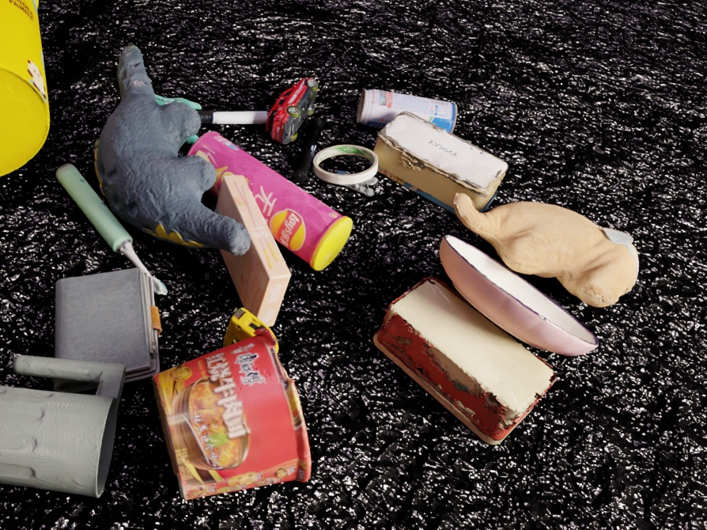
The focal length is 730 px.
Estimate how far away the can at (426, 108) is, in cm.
105.0
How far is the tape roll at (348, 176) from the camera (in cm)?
96.5
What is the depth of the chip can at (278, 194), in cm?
87.0
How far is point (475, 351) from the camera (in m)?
0.708
